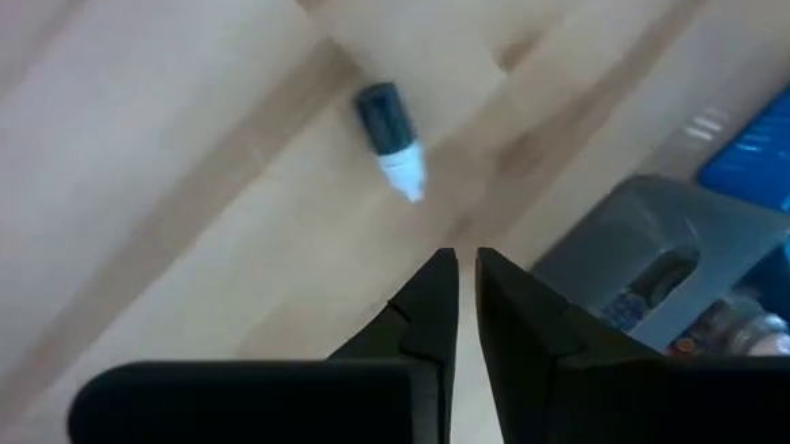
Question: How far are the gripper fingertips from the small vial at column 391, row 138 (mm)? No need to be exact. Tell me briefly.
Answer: Straight-line range from the fingertips to the small vial at column 391, row 138: 78 millimeters.

